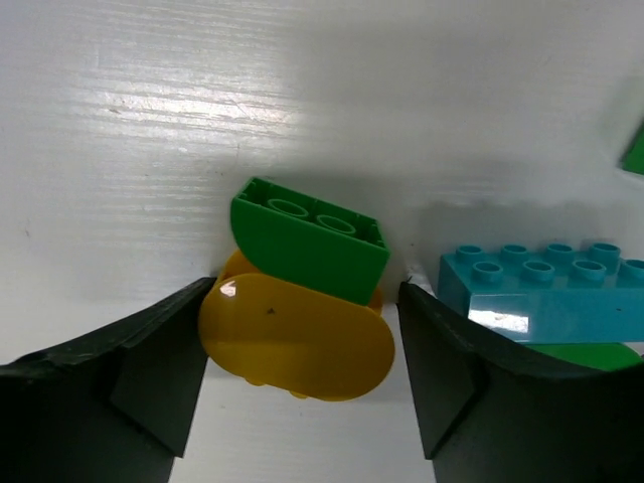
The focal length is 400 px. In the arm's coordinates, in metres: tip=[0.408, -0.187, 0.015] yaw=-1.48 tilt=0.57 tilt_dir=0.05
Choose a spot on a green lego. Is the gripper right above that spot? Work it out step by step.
Green lego: pixel (307, 242)
Going straight down, the gripper lands at: (305, 289)
Offset right in the image ≈ 0.000 m
Offset up in the image ≈ 0.027 m
Image right, in the arm's axes = (cos(yaw), sin(yaw)) = (cos(-1.48), sin(-1.48)) = (0.091, -0.996)
Image up, in the arm's axes = (-sin(yaw), cos(yaw)) = (0.996, 0.091)
Move = offset right × image right + offset up × image up = 0.000 × (0.091, -0.996) + 0.027 × (0.996, 0.091) = (0.027, 0.002) m
Target = tip + move = (0.408, -0.187) + (0.027, 0.002) = (0.435, -0.185) m
Distance to move = √(0.027² + 0.002²) = 0.027 m
Lined up (within 0.02 m)? 0.027 ≥ 0.02, so no
